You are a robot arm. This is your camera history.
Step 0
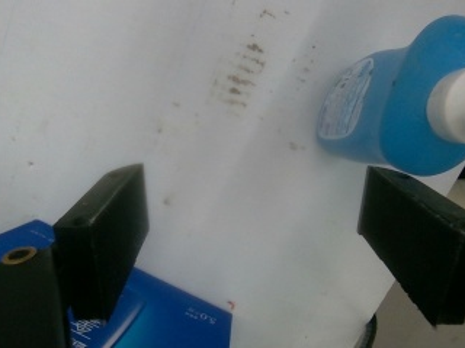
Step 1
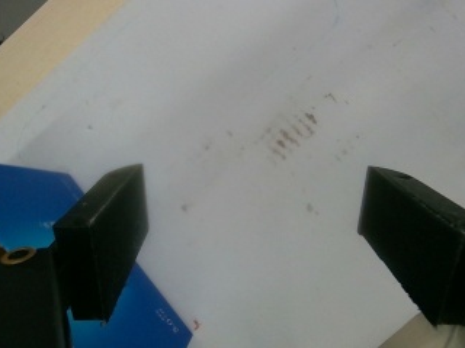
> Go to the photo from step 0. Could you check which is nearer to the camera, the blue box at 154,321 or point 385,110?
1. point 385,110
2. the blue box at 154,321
1.
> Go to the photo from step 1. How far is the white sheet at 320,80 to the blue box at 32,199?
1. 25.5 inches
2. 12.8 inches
2.
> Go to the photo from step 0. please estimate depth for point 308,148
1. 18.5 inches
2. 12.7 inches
2.
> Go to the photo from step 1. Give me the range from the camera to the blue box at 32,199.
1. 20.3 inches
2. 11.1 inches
2.
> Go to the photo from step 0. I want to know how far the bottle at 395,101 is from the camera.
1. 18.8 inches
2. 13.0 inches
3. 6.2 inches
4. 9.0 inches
3.
